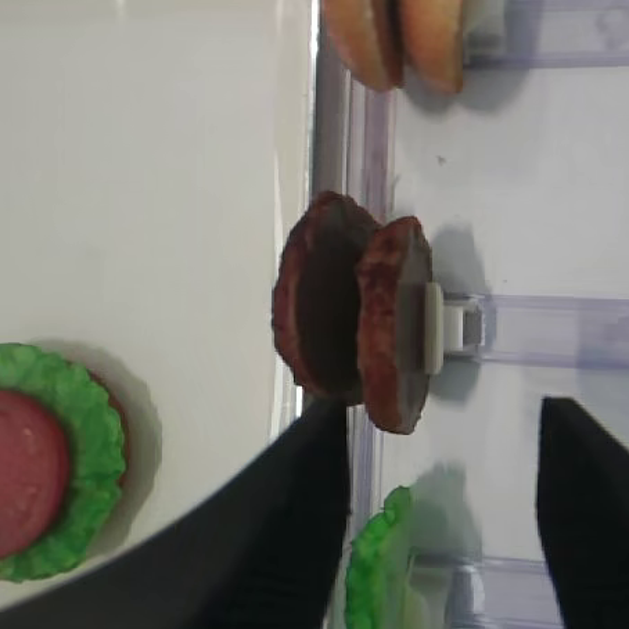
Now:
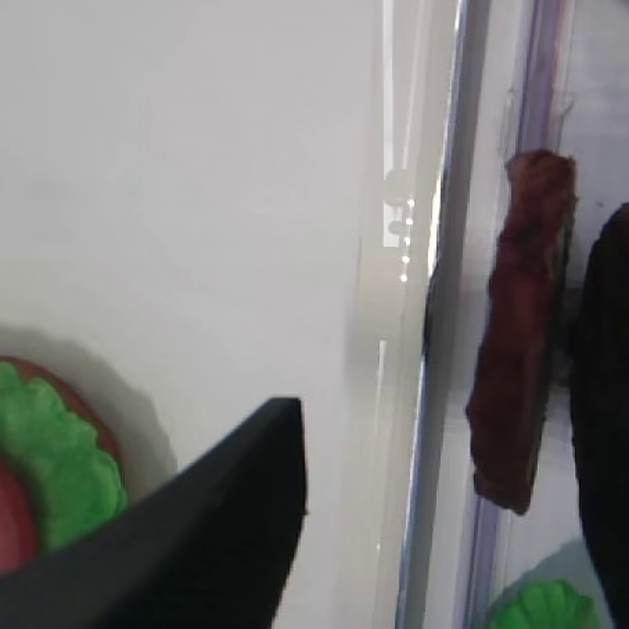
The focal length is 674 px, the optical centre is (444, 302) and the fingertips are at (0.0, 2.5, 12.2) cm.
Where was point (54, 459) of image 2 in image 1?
[82, 414]
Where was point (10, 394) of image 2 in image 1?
[59, 371]
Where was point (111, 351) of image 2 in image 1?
[124, 353]
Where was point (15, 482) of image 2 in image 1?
[59, 431]
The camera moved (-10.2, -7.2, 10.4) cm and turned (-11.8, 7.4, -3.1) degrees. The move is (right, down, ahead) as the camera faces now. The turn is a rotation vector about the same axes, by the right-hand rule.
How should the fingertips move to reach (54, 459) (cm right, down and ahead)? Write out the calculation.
Same point in image 1: (82, 414)
Lens distortion: small
With the camera's turn undone = (82, 414) rotated by (11.8, -7.4, 3.1) degrees = (-37, 254)
Disparity in y = 254 − 459 = -205 px
Pixels from centre = 254 − 302 = -48 px
Depth = (focal length × move down − pixels from centre × move ahead) / disparity = (674 × (-7.2) − (-48) × 10.4) / (-205) = (-4852.8 − (-499.2)) / (-205) = -4353.6 / (-205) = 21.2 cm
Right of the camera ≈ -12.1 cm
Down from the camera ≈ 4.9 cm
From the fingertips = (right, down, depth) − fingertips = (-12.1, 4.9, 21.2) − (0.0, 2.5, 12.2) = (-12.1, 2.4, 9.0) cm
Would closing now pinch that exact spot? no
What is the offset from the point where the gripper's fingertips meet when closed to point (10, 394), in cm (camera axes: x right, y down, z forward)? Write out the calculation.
Same point in image 1: (59, 371)
Lens distortion: small
With the camera's turn undone = (59, 371) rotated by (11.8, -7.4, 3.1) degrees = (-68, 206)
Disparity in y = 206 − 394 = -188 px
Pixels from centre = 206 − 302 = -96 px
Depth = (focal length × move down − pixels from centre × move ahead) / disparity = (674 × (-7.2) − (-96) × 10.4) / (-188) = (-4852.8 − (-998.4)) / (-188) = -3854.4 / (-188) = 20.5 cm
Right of the camera ≈ -13.0 cm
Down from the camera ≈ 2.8 cm
From the fingertips = (right, down, depth) − fingertips = (-13.0, 2.8, 20.5) − (0.0, 2.5, 12.2) = (-13.0, 0.3, 8.3) cm
Would closing now pinch that exact spot? no
